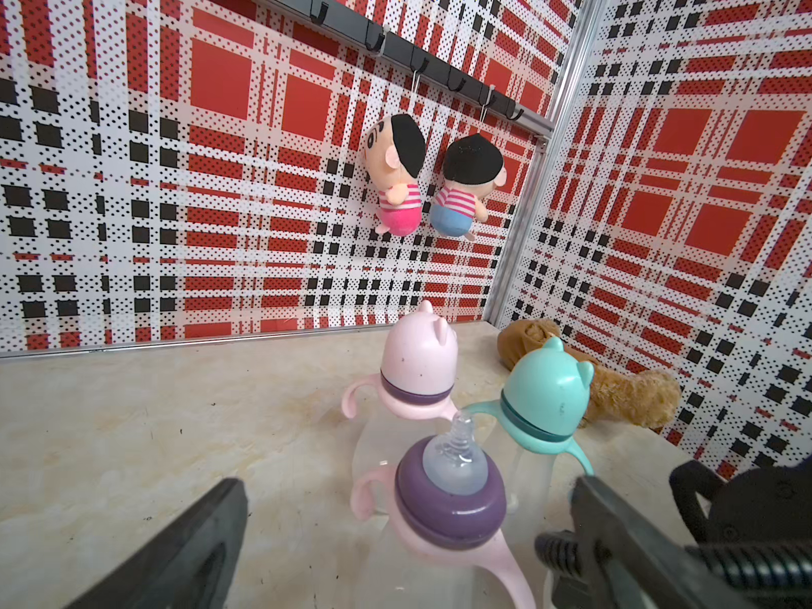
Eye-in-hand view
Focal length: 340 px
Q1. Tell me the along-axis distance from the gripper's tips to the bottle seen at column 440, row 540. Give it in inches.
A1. Roughly 1.8 in

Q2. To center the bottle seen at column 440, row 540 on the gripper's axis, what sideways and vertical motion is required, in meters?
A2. Right by 0.018 m and down by 0.100 m

